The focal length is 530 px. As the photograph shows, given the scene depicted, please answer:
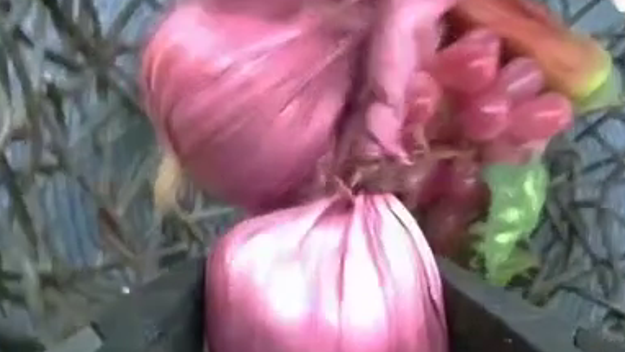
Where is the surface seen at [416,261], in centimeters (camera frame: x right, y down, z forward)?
(1.8, 1.5, 9.2)

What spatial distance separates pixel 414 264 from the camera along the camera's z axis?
0.298 ft

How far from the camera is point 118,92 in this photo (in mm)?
206

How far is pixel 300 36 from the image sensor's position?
91 millimetres

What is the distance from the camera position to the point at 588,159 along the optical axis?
28.5 centimetres

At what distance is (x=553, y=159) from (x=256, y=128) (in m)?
0.227

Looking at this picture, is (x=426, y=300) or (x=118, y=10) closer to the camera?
(x=426, y=300)

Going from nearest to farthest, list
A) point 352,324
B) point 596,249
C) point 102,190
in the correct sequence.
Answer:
point 352,324 → point 102,190 → point 596,249

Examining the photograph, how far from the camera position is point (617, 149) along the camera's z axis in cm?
29.4

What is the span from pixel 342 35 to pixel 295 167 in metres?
0.024

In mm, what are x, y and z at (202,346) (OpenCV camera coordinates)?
(-20, 31, 95)

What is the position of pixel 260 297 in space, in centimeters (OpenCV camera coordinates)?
(-0.8, 2.0, 8.5)

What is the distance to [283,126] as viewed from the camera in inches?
3.61

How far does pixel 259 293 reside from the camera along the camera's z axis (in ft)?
0.280

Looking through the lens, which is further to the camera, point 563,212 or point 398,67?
point 563,212

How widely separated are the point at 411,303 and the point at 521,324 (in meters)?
0.017

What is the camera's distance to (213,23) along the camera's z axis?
0.092 meters

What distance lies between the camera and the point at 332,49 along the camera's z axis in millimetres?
92

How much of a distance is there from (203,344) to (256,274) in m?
0.023

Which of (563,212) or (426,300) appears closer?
(426,300)

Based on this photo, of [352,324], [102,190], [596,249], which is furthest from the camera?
[596,249]

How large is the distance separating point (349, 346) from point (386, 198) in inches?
1.07

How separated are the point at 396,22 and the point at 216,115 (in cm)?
3.4
